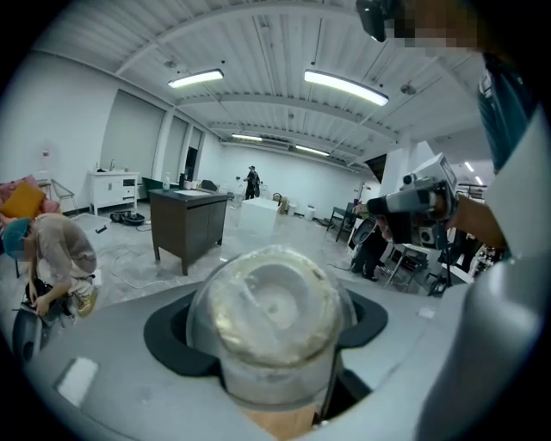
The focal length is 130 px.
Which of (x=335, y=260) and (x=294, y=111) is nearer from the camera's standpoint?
(x=335, y=260)

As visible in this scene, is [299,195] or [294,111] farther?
[299,195]

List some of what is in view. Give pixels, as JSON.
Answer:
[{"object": "clear round container", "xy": [274, 306]}]

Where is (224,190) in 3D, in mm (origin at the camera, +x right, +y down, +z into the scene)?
(-2334, -1338, 5740)

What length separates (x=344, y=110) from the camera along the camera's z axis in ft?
6.651

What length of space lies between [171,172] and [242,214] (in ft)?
10.321

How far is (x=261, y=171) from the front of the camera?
5.664 metres

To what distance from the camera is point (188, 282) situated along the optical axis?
39.53 inches

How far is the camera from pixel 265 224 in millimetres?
2563

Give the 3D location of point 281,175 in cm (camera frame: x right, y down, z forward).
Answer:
(33.7, -198.1, 561.4)

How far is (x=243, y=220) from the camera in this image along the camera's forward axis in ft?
8.552

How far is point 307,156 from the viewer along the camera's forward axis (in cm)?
505.9

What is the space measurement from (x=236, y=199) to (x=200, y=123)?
340.2 centimetres

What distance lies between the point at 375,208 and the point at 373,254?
210.8cm

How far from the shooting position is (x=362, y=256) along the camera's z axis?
1795 mm

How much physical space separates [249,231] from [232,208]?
184.4 centimetres

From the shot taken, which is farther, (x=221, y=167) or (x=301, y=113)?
(x=221, y=167)

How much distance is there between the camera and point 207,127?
13.211 feet
